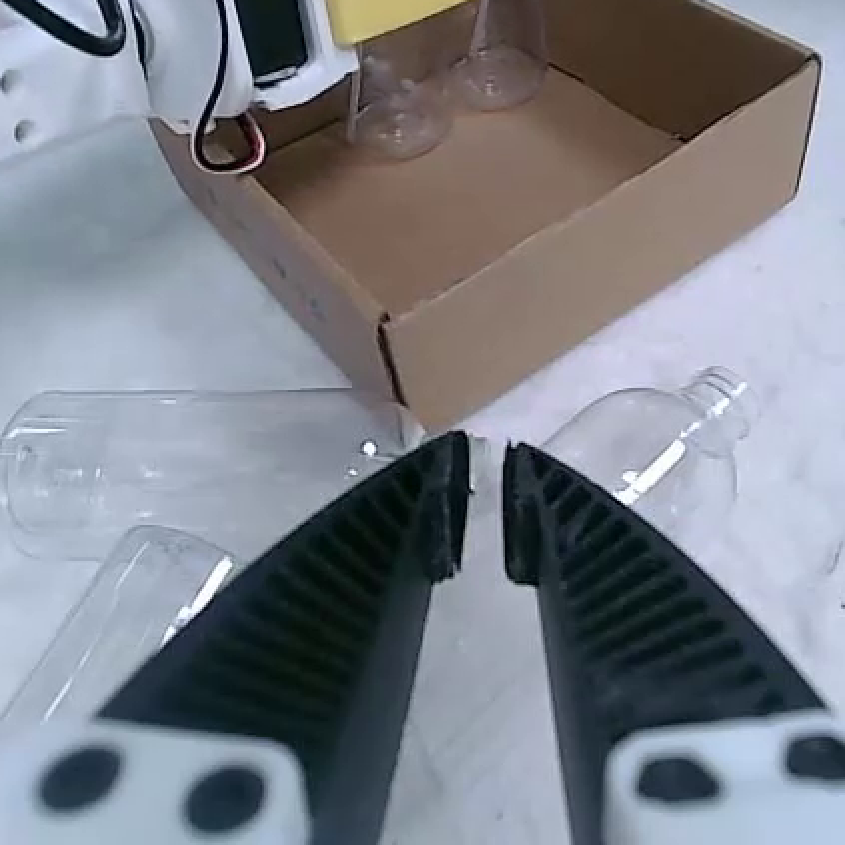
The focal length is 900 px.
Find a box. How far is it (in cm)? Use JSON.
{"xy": [602, 230], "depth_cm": 24.0}
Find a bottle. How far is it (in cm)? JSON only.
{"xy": [220, 466], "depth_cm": 25.1}
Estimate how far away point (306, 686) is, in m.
0.090
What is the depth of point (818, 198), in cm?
30.5
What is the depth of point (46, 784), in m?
0.071
